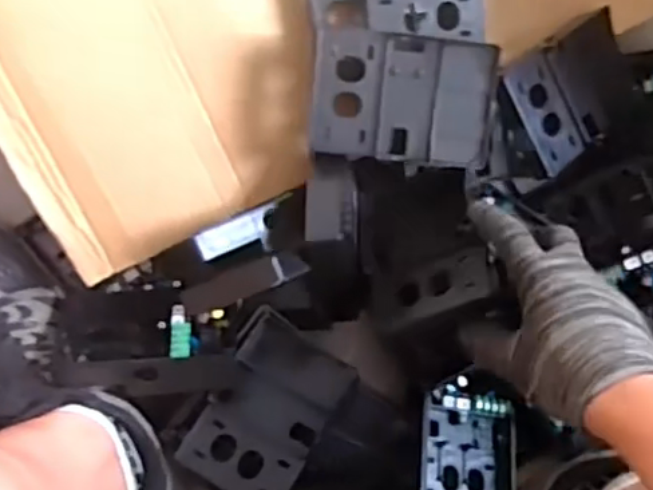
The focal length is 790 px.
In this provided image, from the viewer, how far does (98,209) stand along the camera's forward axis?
57.2 centimetres

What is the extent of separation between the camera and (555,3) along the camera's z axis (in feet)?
2.030

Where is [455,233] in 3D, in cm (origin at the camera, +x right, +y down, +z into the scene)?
(10.3, -0.9, 61.2)

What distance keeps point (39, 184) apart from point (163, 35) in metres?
0.133

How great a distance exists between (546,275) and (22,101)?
1.193 ft

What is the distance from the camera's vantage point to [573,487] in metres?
0.609

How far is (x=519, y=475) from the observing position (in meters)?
0.653

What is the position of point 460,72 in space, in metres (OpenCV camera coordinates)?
(0.093, -0.117, 0.533)

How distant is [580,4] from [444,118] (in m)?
0.179

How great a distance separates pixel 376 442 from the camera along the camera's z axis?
2.102 ft

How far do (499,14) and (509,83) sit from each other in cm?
9.4

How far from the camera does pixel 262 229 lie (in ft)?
1.822

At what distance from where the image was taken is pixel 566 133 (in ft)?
1.902

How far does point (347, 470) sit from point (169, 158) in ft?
0.923

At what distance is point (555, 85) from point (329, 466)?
34.4 cm

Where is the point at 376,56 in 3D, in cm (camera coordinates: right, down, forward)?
(3.5, -12.6, 52.9)

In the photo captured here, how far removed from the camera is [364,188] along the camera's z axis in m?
0.605

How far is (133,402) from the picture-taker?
0.595 m
